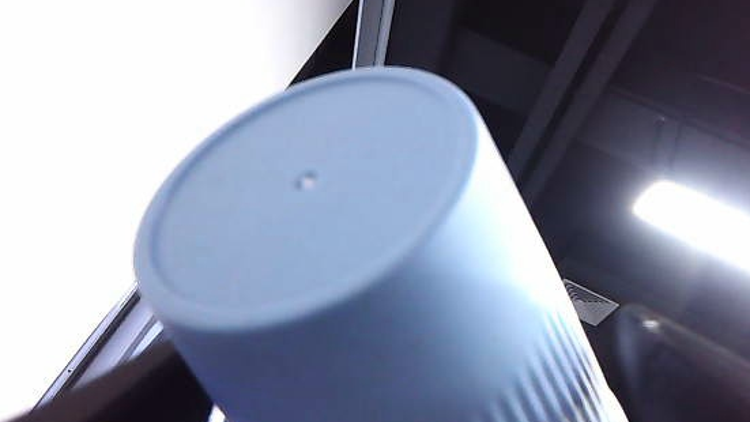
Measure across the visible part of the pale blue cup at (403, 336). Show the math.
Physical size ~ 5.6 cm
Endpoints: (231, 421), (551, 264)
Size in the image = sqrt((551 - 231)**2 + (421 - 264)**2) = 356 px
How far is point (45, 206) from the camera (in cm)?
77.9
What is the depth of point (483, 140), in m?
0.093
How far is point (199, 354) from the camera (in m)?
0.085
